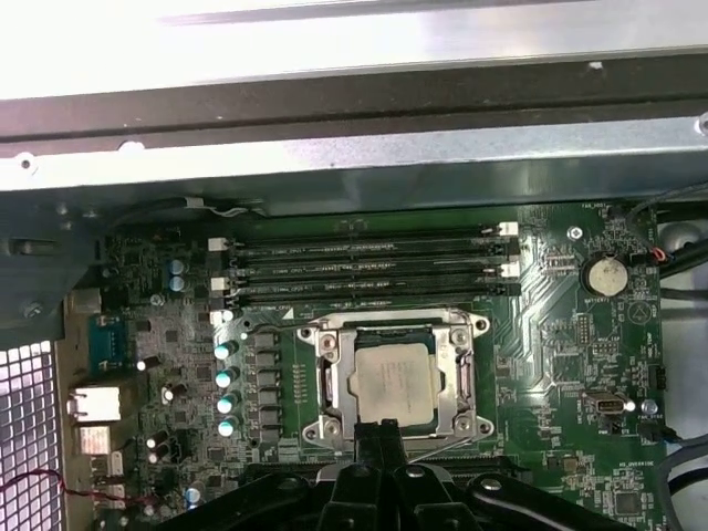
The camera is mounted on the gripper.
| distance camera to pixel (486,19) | 0.257m |
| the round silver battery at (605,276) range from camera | 0.226m |
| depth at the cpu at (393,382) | 0.228m |
